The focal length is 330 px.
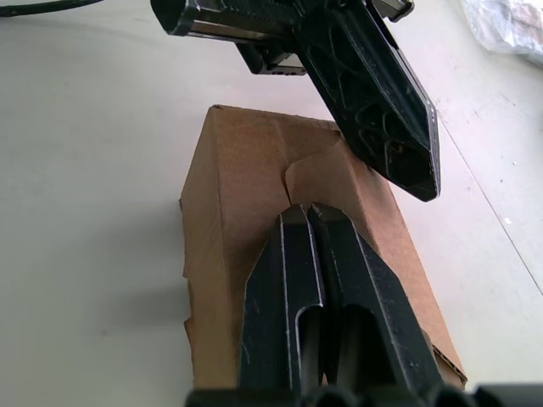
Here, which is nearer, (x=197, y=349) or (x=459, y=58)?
(x=197, y=349)

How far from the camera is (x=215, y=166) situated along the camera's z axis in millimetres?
103

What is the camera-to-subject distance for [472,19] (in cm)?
39.9

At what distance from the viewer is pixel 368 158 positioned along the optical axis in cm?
11.5

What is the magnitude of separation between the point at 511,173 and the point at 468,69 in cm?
13.2

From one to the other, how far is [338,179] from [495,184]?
0.739 feet

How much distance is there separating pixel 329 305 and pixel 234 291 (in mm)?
33

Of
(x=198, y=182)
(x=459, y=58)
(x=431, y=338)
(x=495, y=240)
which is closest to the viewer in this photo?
(x=431, y=338)

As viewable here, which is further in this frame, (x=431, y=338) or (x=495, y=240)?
(x=495, y=240)

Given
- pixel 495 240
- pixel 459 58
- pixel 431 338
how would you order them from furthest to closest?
pixel 459 58
pixel 495 240
pixel 431 338

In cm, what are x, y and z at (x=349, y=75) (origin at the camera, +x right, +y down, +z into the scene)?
(2.6, -4.1, 10.8)

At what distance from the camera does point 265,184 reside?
10.6 cm

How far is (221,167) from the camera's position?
0.335 feet

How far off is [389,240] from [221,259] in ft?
0.175

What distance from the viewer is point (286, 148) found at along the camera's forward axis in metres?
0.117

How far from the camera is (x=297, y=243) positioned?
0.070 metres

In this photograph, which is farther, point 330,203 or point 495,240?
point 495,240

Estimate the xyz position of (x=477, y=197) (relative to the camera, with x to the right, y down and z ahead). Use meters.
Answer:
(0.157, -0.003, 0.251)

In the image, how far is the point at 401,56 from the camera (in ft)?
0.357

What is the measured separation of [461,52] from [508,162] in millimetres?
147

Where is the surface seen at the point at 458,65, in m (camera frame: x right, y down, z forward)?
(0.195, -0.142, 0.342)

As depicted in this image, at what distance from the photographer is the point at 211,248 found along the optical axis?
103 millimetres

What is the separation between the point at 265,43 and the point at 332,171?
0.049 m
